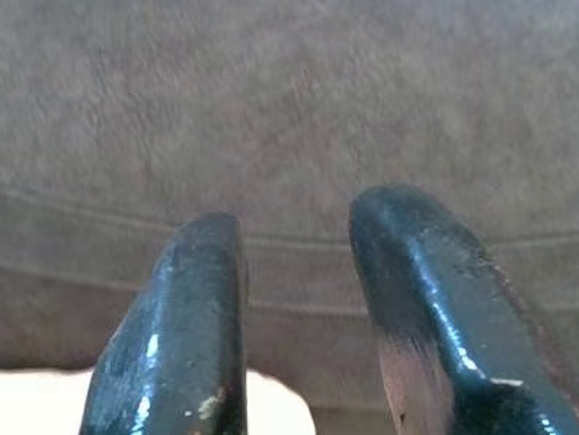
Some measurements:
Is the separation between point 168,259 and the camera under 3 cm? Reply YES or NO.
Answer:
NO
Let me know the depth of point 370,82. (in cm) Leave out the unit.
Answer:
28.8
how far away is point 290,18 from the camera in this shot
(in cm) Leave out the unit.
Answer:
30.1
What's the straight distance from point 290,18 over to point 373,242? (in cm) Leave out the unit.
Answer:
24.2
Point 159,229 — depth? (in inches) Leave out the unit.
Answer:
10.7
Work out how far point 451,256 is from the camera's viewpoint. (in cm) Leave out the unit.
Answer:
6.9
